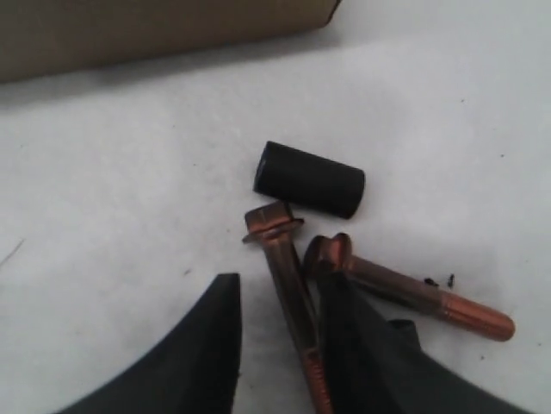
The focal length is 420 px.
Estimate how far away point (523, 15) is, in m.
0.182
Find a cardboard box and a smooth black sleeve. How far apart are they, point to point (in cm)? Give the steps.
Cardboard box: pixel (129, 26), depth ≈ 11.8 cm
Smooth black sleeve: pixel (308, 179), depth ≈ 13.8 cm
Difference in the image plane ≈ 6.6 cm
Depth difference = 13.8 − 11.8 = 2.0 cm
Distance = √(difference in the image plane² + depth difference²) = √(6.6² + 2.0²) = 6.9 cm
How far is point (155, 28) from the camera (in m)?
0.123
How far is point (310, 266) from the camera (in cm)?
13.6
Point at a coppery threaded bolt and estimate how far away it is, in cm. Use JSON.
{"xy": [274, 226], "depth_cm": 13.5}
